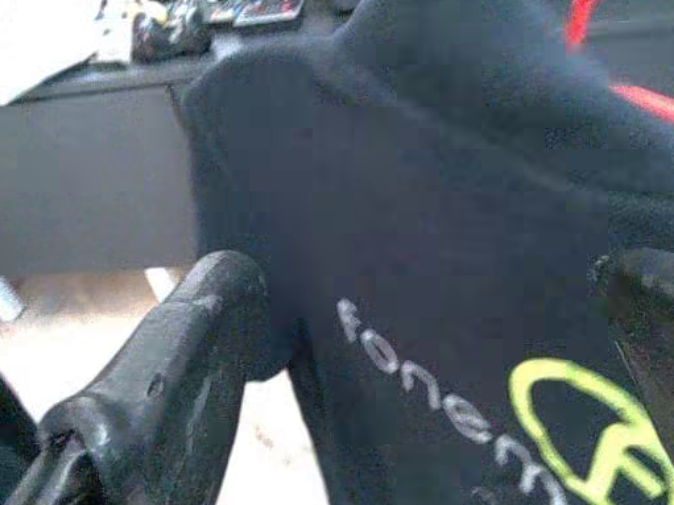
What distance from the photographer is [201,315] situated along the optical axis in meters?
0.075

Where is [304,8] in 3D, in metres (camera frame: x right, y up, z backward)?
(-0.050, 0.372, -0.802)

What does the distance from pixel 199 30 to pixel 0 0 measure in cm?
45.9

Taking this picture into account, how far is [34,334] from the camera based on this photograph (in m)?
1.205

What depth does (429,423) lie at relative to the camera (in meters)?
0.265

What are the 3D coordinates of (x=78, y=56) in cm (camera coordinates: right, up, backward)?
(-36.8, 28.0, -76.1)

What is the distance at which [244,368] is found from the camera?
8.8cm

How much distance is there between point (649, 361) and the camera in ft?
0.284

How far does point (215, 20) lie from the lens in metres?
0.796

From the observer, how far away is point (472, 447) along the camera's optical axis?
0.244m

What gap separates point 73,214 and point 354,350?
2.471 ft

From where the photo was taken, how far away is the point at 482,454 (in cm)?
24.0

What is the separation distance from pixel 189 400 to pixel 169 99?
73.6 cm

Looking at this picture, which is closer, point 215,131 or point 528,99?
point 528,99

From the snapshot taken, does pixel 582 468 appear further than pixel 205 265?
Yes

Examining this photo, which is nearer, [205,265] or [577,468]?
[205,265]

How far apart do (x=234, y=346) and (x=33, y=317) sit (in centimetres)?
136.7
